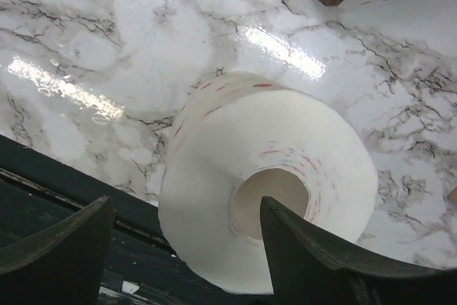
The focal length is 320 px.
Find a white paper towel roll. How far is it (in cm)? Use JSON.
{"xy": [253, 138], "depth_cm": 14.5}
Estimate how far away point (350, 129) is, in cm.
14.8
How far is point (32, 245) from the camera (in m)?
0.092
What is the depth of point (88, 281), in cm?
11.8
